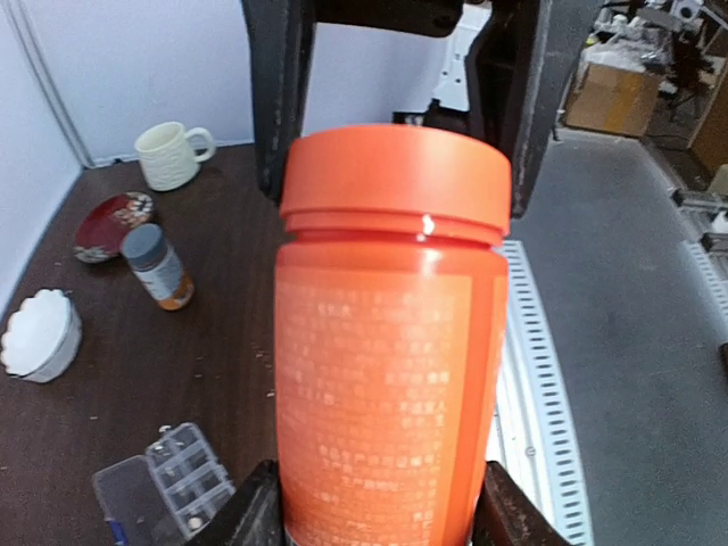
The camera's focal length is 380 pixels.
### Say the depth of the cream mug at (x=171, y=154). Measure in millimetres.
Estimated at 534 mm.

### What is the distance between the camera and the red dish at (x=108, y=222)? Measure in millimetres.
About 530 mm.

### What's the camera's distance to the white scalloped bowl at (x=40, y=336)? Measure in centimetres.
Approximately 36.7 cm.

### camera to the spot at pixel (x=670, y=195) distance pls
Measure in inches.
22.9 in from the camera.

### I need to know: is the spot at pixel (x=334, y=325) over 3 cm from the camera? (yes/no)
Yes

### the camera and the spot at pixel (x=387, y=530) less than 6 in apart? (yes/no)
Yes

